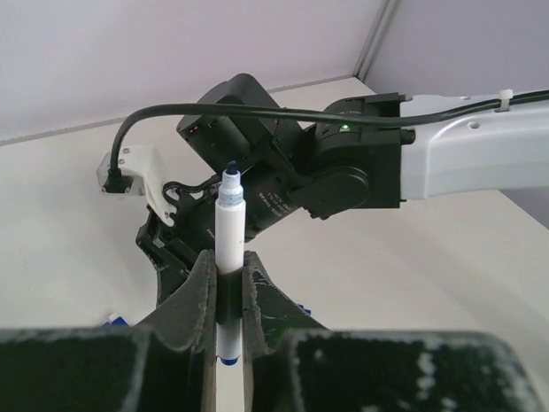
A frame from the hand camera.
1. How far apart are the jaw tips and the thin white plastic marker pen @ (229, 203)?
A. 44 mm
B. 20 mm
A
